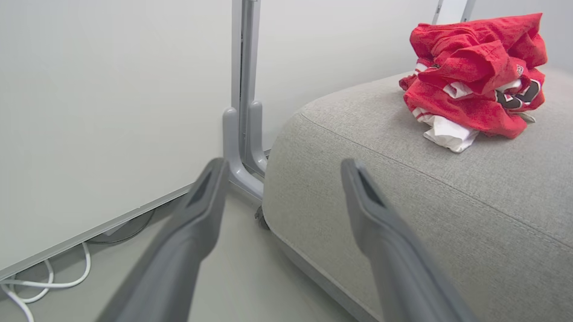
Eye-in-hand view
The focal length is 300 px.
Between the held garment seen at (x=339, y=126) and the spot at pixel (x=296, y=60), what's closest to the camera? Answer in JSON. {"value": null}
between the clothing seen at (x=474, y=76) and the spot at pixel (x=45, y=265) which is further from camera
Answer in JSON. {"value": "spot at pixel (x=45, y=265)"}
Determine whether the spot at pixel (x=165, y=45) or the spot at pixel (x=310, y=186) is closer to the camera. Answer in JSON. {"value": "spot at pixel (x=310, y=186)"}
Tell me how far into the scene the spot at pixel (x=250, y=155) sits, measured from the camera. Measure in centimeters. Roughly is fine. Answer in JSON. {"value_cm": 79}
